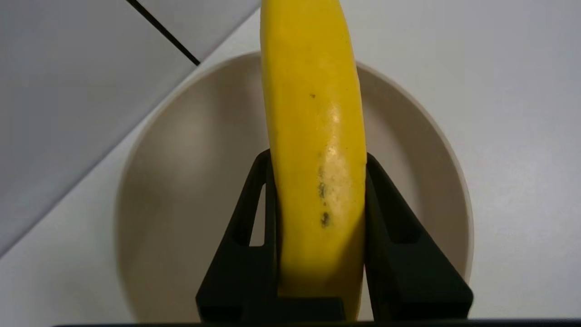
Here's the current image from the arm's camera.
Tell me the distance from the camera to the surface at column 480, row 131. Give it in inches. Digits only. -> 7.4
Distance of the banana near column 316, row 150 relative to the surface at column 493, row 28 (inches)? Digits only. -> 7.5
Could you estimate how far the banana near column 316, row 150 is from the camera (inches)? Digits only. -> 3.4
